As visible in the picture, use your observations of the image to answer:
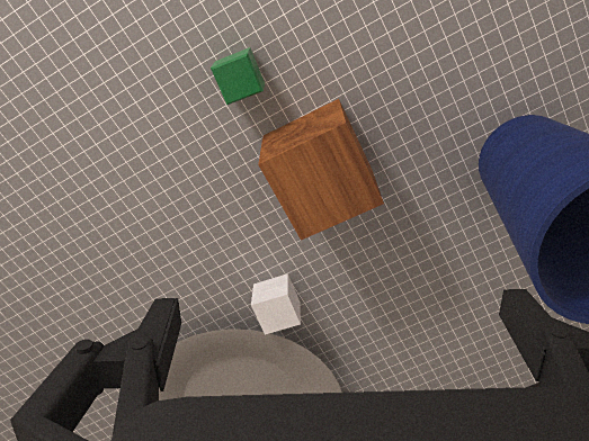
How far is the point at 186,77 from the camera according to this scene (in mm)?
300

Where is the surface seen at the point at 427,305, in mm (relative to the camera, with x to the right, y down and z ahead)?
(89, 57, 366)

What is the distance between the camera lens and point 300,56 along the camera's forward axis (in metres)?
0.295

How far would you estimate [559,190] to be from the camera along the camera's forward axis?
8.61 inches

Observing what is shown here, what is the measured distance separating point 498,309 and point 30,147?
31.0 cm

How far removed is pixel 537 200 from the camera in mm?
229

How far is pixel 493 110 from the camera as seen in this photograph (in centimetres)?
30.8

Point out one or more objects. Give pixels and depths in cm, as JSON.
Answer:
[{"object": "block", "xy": [319, 170], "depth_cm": 27.3}, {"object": "cube", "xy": [238, 75], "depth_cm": 27.9}]

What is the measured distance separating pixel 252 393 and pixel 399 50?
0.253m

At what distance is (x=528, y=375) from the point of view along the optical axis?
393 mm

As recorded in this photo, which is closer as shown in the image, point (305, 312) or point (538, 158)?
point (538, 158)

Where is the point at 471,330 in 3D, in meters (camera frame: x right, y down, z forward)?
(0.121, 0.075, 0.375)

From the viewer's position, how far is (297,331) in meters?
0.376

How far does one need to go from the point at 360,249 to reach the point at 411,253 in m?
0.033

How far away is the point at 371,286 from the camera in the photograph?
36.0 centimetres

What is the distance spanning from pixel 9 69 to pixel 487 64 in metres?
0.258
